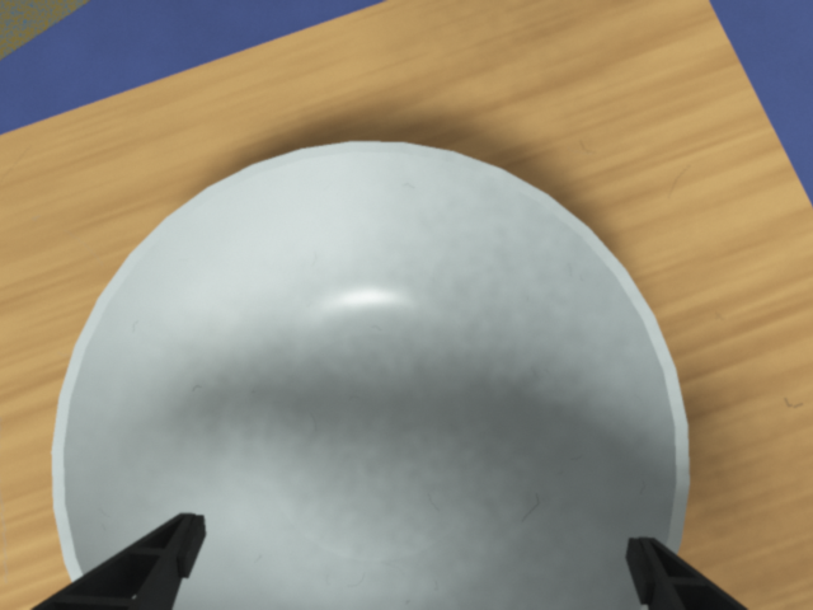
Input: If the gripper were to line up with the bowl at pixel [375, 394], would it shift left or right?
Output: left
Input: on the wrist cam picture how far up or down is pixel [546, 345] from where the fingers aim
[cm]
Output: up by 1.7cm
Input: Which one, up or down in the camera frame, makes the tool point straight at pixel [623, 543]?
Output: down
